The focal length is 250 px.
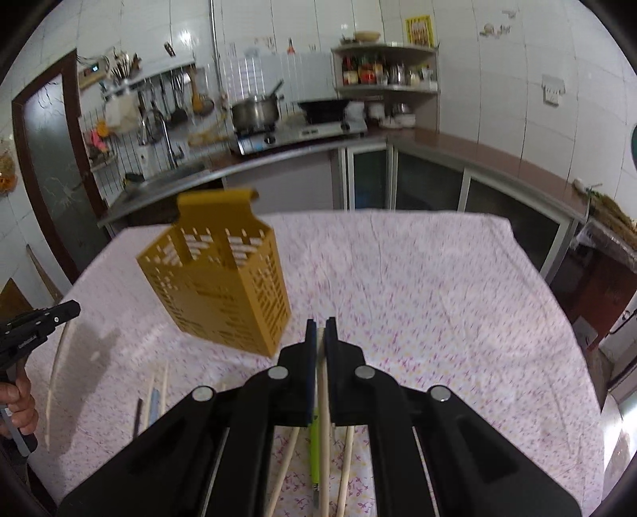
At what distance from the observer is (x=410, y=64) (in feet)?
4.033

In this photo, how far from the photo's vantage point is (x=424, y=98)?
1.370 m

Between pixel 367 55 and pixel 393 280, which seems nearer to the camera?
pixel 393 280

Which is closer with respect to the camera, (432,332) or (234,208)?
(234,208)

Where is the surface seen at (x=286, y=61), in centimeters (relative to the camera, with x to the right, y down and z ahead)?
(-21.3, -131.3, 119.8)

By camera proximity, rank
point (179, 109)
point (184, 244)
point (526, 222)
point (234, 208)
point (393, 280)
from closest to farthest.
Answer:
point (234, 208) < point (184, 244) < point (393, 280) < point (526, 222) < point (179, 109)

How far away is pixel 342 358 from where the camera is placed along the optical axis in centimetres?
9.1

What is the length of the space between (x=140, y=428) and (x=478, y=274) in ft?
1.697

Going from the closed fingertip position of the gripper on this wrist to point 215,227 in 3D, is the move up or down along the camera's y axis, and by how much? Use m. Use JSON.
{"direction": "up", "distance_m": 0.076}

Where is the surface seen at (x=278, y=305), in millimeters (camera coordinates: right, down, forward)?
(-46, 49, 271)

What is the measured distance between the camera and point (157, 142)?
1.081m

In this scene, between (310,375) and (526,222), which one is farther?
(526,222)

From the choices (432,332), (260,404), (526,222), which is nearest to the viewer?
(260,404)

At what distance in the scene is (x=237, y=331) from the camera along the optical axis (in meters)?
0.245

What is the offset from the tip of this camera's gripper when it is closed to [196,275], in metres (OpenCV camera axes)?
(-0.112, -0.024, 0.073)

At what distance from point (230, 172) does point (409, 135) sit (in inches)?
40.97

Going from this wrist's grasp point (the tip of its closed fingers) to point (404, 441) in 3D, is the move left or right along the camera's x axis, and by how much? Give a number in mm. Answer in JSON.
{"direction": "right", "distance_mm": 21}

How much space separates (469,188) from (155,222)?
1420 millimetres

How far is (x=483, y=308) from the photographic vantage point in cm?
27.7

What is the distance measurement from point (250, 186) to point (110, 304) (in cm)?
84.5

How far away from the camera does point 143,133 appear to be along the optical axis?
81.8 cm

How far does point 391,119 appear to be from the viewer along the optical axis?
148.0 centimetres

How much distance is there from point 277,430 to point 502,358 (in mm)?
265

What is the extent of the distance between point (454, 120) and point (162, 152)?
1.876 meters

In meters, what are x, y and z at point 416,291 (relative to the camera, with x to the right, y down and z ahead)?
(0.135, 0.042, 0.320)

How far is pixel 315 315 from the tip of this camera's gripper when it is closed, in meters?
0.181

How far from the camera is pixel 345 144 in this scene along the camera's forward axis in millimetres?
1126
